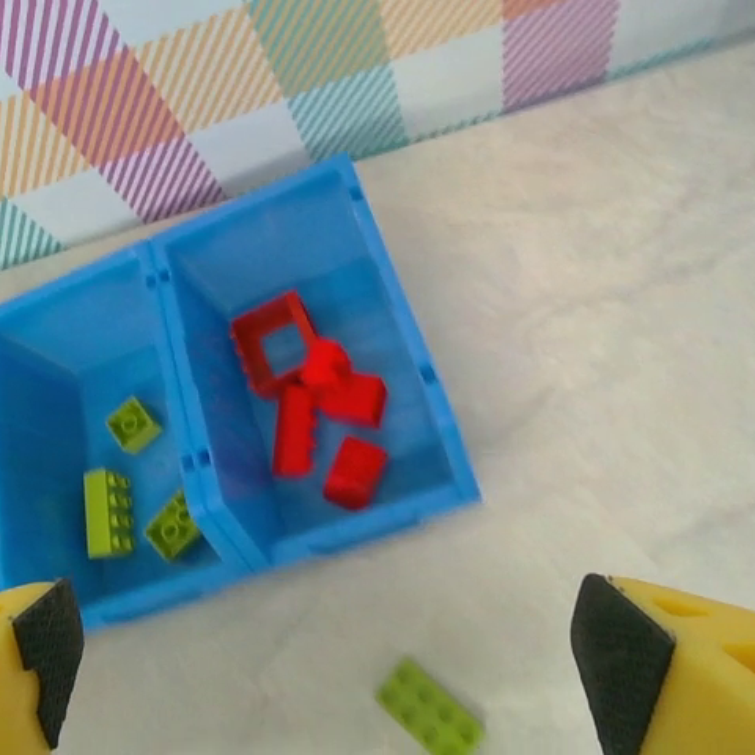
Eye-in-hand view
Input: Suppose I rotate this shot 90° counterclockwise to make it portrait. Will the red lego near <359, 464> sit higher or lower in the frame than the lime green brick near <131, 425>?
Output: higher
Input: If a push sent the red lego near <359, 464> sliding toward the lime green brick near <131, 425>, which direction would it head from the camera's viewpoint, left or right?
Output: left
